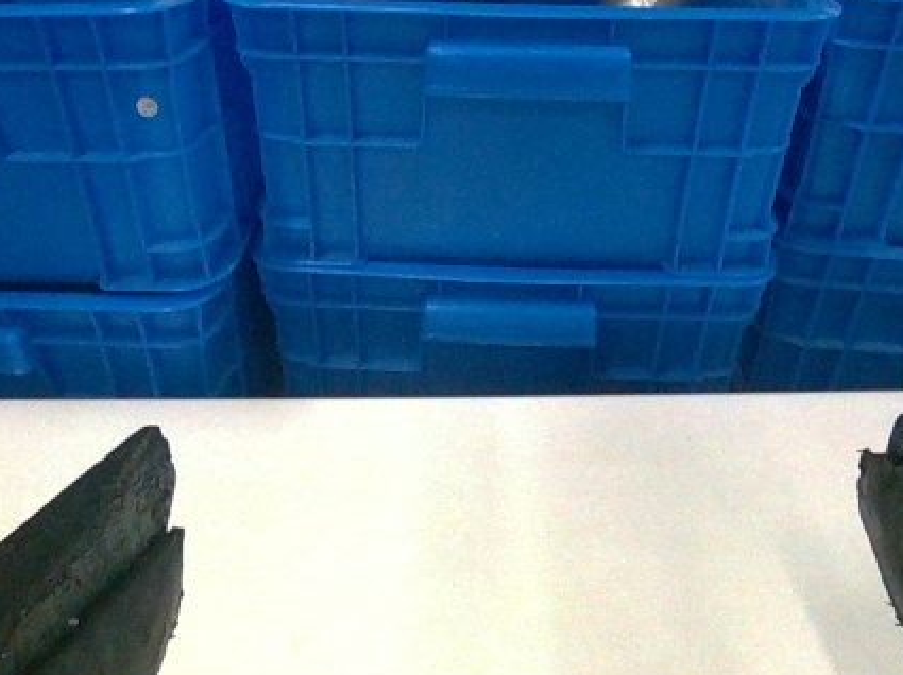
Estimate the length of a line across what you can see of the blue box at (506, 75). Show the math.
Real span ≈ 28.8 cm
Opposite edges: (251, 75), (810, 75)
Apparent span = 810 - 251 = 559 px
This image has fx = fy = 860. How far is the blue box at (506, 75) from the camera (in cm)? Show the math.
Distance from the camera = focal length × real span / apparent span = 860 × 28.8 / 559 = 44.3 cm
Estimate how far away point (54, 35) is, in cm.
39.5
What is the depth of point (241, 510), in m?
0.414
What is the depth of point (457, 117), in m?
0.452
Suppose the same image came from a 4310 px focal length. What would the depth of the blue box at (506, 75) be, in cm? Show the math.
Distance from the camera = focal length × real span / apparent span = 4310 × 28.8 / 559 = 222.1 cm
